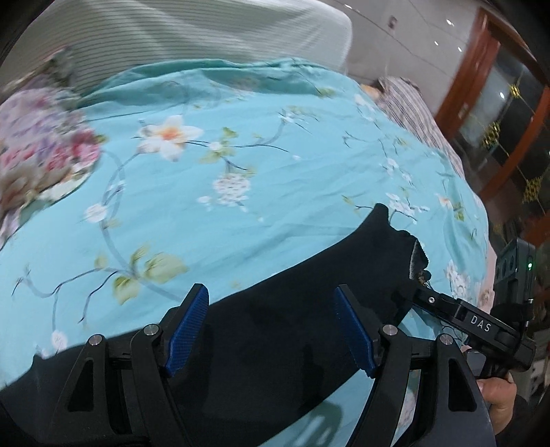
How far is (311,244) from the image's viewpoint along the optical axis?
0.229 metres

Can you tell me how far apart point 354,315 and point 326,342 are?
10.0 centimetres

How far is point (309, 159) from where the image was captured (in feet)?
0.994

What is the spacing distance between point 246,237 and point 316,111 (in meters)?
0.329

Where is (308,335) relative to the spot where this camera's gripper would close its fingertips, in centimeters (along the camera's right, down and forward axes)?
(3.2, 5.7, 3.1)

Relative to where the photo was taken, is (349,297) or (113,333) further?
(113,333)

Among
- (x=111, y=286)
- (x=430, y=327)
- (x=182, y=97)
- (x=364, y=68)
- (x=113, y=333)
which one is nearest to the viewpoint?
(x=113, y=333)

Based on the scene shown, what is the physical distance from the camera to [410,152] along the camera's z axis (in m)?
0.395

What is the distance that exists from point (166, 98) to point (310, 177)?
0.320 m

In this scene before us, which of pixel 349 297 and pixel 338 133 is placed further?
pixel 338 133

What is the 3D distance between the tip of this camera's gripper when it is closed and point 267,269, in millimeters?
78

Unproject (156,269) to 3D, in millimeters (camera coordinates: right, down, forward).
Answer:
(-115, 41, 187)

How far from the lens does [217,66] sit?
0.366 meters

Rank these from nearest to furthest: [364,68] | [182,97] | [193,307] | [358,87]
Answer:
[193,307], [182,97], [358,87], [364,68]

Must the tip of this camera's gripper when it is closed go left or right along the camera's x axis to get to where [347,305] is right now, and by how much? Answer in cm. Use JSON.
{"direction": "right", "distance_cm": 3.6}

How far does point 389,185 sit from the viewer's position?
31.0cm

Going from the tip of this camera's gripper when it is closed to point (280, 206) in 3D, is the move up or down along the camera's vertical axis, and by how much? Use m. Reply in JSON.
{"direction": "up", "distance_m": 0.061}

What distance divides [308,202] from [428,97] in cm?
157.2

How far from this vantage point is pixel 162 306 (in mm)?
169

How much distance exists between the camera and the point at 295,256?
0.719 ft

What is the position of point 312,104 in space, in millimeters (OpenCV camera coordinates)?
(95, -281, 412)

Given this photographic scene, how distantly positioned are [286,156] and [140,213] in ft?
0.705

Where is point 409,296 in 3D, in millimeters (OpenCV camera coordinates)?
(135, 67, 166)

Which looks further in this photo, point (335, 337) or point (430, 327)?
point (430, 327)

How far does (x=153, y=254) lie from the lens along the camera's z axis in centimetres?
19.4

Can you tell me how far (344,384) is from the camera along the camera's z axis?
0.485ft

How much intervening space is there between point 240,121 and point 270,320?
317 millimetres
